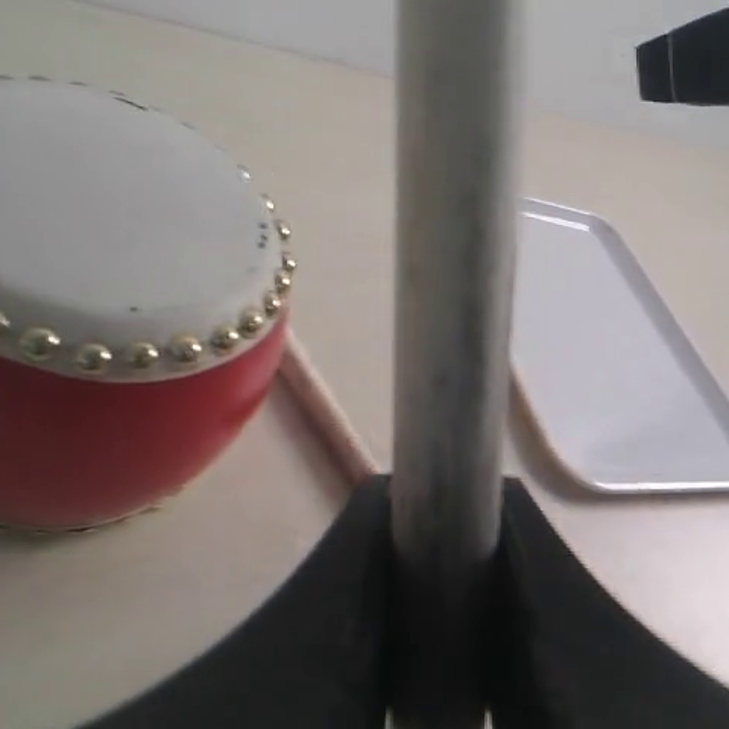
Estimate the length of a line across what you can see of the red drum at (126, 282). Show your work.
Physical size ≈ 14.4 cm
Endpoints: (126, 97), (126, 515)
Size in the image = 515 − 97 = 418 px
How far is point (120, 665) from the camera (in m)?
0.247
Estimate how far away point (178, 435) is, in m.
0.230
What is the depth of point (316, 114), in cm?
55.4
